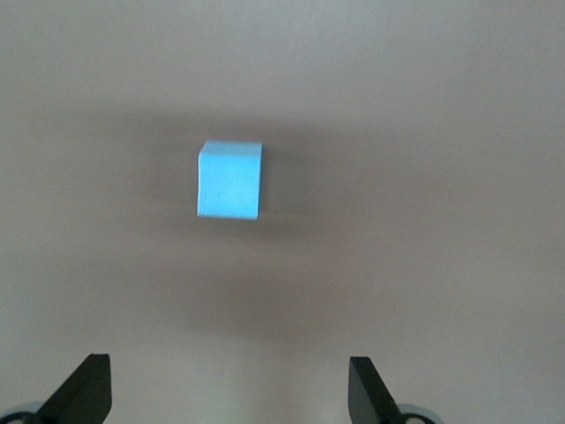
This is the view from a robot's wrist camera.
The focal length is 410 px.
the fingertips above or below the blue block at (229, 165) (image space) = below
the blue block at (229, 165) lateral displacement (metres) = 0.016 to the left
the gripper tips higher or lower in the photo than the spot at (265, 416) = higher
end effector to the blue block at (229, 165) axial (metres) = 0.217
